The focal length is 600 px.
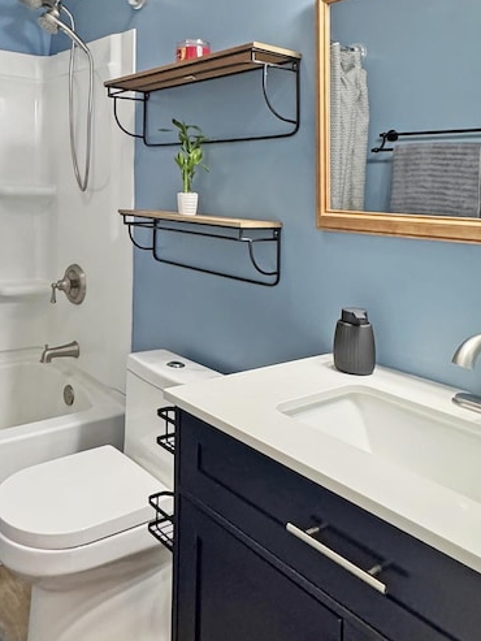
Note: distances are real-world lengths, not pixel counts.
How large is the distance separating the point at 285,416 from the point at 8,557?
877 mm

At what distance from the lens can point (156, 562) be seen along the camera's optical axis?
1.68 metres

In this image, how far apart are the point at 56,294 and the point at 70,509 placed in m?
1.37

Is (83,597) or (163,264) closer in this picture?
(83,597)

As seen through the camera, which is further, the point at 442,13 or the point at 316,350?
the point at 316,350

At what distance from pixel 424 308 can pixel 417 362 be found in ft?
0.39

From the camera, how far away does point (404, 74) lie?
1.29 metres

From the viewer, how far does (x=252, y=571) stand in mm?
1009

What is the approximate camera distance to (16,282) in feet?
8.71

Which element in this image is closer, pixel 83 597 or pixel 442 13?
pixel 442 13

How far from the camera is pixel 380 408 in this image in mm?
1277

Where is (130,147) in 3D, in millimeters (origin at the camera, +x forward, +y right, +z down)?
(2148, -404, -634)

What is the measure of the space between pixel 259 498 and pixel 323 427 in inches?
12.2

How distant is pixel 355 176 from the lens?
1399 millimetres

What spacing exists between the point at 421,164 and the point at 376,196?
123 millimetres

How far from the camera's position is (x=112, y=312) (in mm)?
2333

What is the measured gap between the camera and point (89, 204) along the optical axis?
2417mm

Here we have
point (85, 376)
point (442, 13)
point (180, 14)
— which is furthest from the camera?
point (85, 376)

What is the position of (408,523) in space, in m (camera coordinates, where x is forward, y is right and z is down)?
(0.75, 0.20, 0.24)

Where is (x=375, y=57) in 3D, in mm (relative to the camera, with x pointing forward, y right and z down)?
(1335, 290, -576)

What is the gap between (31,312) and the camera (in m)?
2.75

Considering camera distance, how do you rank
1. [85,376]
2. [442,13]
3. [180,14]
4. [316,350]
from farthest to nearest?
[85,376], [180,14], [316,350], [442,13]

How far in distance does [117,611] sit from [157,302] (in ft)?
3.18
